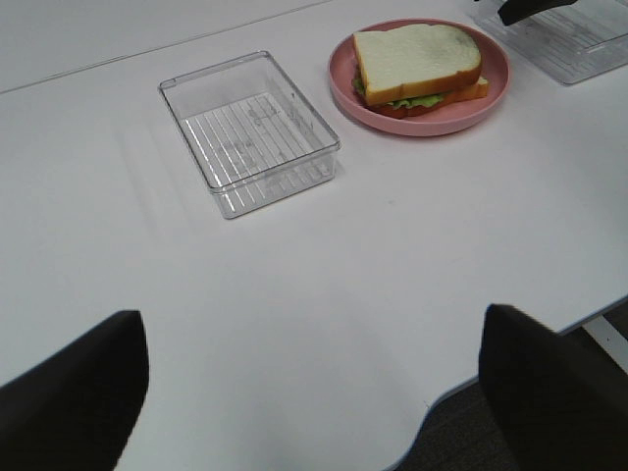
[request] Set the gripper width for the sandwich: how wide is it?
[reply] Around 13.9 centimeters
